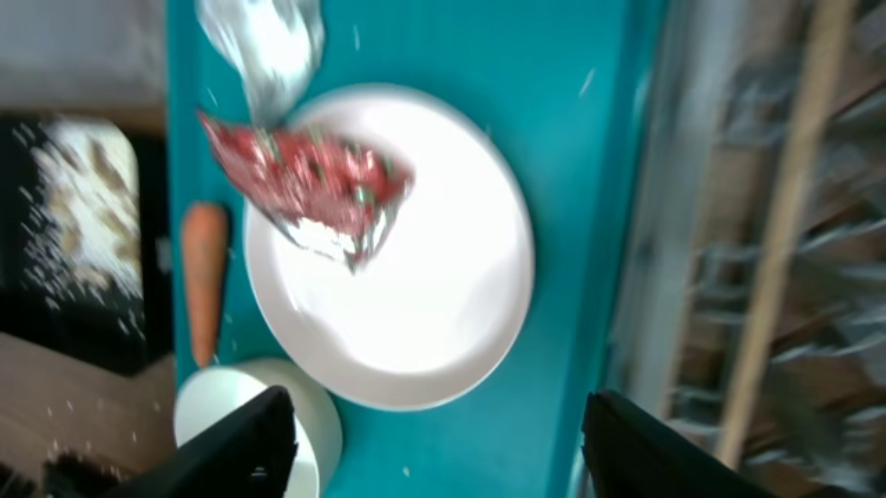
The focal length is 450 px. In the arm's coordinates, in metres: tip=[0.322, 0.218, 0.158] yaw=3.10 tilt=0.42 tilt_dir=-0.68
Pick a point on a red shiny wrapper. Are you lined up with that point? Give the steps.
Red shiny wrapper: at (324, 184)
Going straight down, the gripper lands at: (541, 260)
Error right in the image ≈ -0.119 m
Error up in the image ≈ 0.040 m
Image right, in the arm's axes = (cos(yaw), sin(yaw)) = (cos(3.10), sin(3.10)) = (-0.999, 0.042)
Image up, in the arm's axes = (-sin(yaw), cos(yaw)) = (-0.042, -0.999)
Move = error right × image right + error up × image up = -0.119 × (-0.999, 0.042) + 0.040 × (-0.042, -0.999) = (0.117, -0.045) m
Target = tip + move = (0.322, 0.218) + (0.117, -0.045) = (0.439, 0.173) m
Length of the move = √(0.117² + (-0.045)²) = 0.125 m
Lined up (within 0.02 m)? 0.125 ≥ 0.02, so no
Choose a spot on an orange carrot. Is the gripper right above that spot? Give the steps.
Orange carrot: at (204, 227)
Going straight down, the gripper lands at: (541, 260)
Error right in the image ≈ -0.226 m
Error up in the image ≈ 0.009 m
Image right, in the arm's axes = (cos(yaw), sin(yaw)) = (cos(3.10), sin(3.10)) = (-0.999, 0.042)
Image up, in the arm's axes = (-sin(yaw), cos(yaw)) = (-0.042, -0.999)
Move = error right × image right + error up × image up = -0.226 × (-0.999, 0.042) + 0.009 × (-0.042, -0.999) = (0.225, -0.018) m
Target = tip + move = (0.322, 0.218) + (0.225, -0.018) = (0.547, 0.200) m
Length of the move = √(0.225² + (-0.018)²) = 0.226 m
Lined up (within 0.02 m)? 0.226 ≥ 0.02, so no
